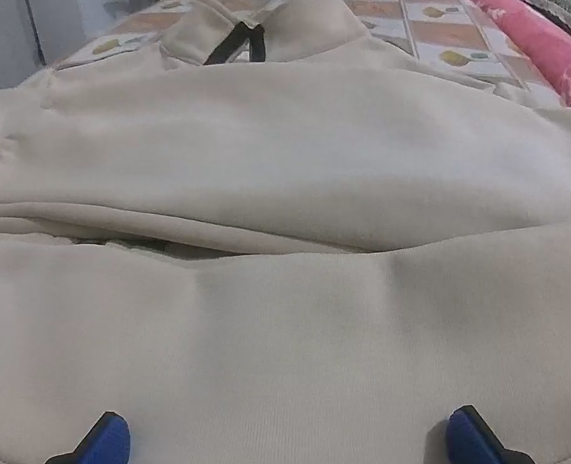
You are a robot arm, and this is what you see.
farther of the spot at (180, 110) and the spot at (162, 314): the spot at (180, 110)
the spot at (185, 73) compared to the spot at (221, 56), nearer: the spot at (185, 73)
viewer distance to the spot at (279, 243): 0.145 metres
sensor-to-spot at (74, 143) distance: 0.209 metres
distance between the spot at (180, 110) and the spot at (74, 143): 0.067 metres
line length the spot at (162, 314) to the spot at (279, 243): 0.049 metres
